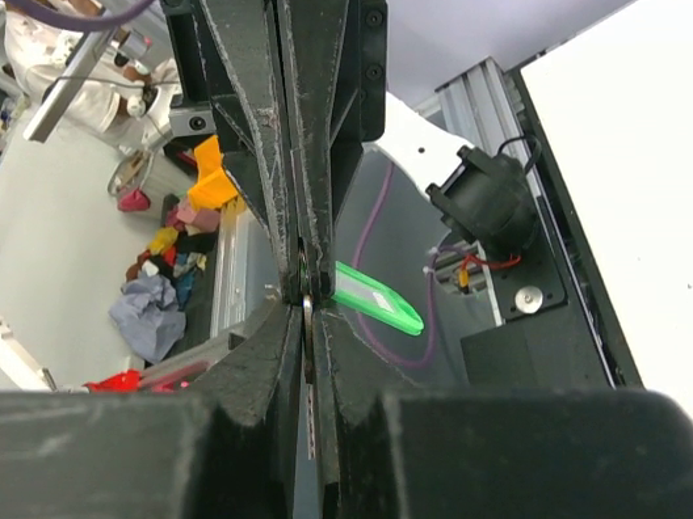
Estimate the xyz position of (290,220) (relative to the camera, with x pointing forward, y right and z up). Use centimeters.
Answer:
(13.2, -1.4, 1.0)

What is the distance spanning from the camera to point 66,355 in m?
2.11

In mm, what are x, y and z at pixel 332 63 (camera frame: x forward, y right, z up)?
(133, -4, 51)

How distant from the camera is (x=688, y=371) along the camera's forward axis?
45.2 centimetres

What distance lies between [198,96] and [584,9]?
0.68 m

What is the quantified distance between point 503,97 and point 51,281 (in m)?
2.12

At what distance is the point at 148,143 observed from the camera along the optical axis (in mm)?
1384

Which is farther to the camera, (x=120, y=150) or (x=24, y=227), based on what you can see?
(x=120, y=150)

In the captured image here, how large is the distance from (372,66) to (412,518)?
0.16 metres

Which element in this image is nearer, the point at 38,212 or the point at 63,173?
the point at 38,212

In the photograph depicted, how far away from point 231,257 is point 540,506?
0.95m

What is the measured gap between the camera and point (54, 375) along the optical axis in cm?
204.4

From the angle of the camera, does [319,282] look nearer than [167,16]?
Yes

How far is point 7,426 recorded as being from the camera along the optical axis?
3.1cm

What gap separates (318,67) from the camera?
0.13 m

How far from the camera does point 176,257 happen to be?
2.49m

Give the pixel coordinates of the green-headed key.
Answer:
(376, 299)

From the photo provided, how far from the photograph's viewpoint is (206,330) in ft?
7.46
